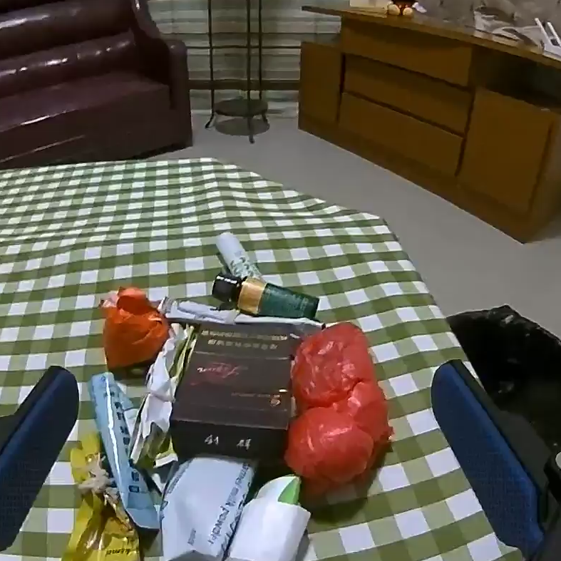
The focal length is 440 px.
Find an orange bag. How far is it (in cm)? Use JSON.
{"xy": [134, 330], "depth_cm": 21.2}
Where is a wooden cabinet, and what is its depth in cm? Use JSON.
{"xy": [448, 112], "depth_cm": 135.2}
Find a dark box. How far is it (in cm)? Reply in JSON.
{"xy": [234, 390], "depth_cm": 18.2}
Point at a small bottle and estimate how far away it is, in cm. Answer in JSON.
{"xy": [266, 296], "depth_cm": 24.5}
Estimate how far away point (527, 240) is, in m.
1.279
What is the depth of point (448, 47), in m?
1.220
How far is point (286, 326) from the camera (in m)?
0.230
